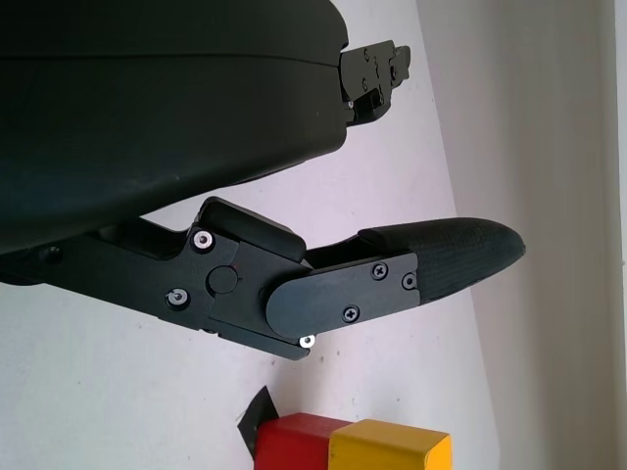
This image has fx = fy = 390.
Q1. Estimate the distance from the camera to the surface at (170, 279). I need it in cm.
A1. 7.5

Q2. depth from camera for the surface at (240, 360)
I need it in cm.
A2. 19.6

Q3. Looking at this photo, what's the depth of the surface at (182, 335)? I need it in cm.
A3. 17.0

Q4. Estimate the camera's range to the surface at (344, 300). I need it in cm.
A4. 8.6

